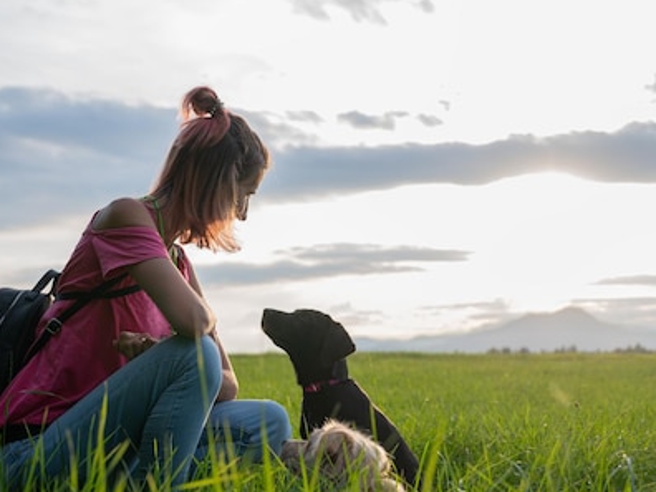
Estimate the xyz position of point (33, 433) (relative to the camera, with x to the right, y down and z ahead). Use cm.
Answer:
(-122, 78, 387)

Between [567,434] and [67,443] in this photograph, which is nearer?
[67,443]

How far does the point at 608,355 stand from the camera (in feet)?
92.3

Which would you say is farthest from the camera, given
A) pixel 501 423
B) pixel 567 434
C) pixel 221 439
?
pixel 501 423

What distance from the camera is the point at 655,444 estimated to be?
6.07 m

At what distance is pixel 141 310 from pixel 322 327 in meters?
2.17

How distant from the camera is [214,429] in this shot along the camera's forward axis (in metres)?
4.41

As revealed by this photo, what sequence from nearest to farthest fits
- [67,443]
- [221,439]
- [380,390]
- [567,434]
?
[67,443] → [221,439] → [567,434] → [380,390]

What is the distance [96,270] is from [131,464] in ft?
2.72

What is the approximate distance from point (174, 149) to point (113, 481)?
4.86 ft

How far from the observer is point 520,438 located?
5.99 metres

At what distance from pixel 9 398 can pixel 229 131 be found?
1501 millimetres

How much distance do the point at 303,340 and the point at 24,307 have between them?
7.79 feet

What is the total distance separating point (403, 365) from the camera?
19.8 metres

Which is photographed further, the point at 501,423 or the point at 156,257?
the point at 501,423

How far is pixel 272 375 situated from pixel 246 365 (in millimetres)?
3684

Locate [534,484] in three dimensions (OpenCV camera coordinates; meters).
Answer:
(1.21, 1.40, 5.33)

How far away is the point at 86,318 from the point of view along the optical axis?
3942 mm

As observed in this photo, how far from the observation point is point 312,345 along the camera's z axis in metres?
6.03

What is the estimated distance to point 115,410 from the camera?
373cm

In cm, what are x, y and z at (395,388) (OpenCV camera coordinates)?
(88, 188, 1207)

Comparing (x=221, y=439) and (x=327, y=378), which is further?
(x=327, y=378)

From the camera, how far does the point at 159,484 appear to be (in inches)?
143
